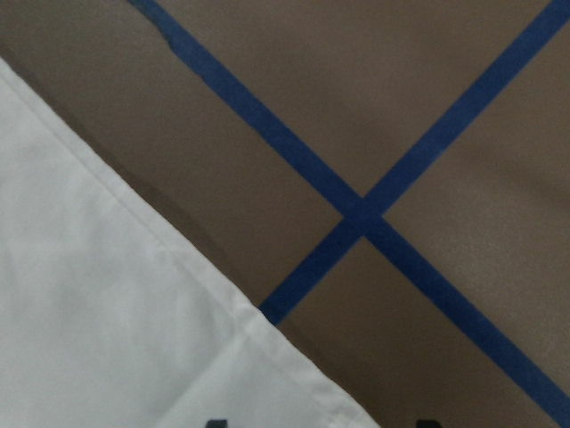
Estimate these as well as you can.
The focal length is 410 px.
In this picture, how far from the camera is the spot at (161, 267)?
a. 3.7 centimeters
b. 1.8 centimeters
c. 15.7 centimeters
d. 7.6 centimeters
c
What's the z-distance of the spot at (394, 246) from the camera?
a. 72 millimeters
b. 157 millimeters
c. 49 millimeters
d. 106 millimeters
b
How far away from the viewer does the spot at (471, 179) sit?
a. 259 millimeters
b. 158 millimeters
b
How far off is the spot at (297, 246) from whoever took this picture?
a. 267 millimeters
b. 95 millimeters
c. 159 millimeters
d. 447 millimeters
c
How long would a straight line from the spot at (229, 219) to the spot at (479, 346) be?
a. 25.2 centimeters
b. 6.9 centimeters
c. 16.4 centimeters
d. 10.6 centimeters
d
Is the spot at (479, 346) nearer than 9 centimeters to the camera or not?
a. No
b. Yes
a
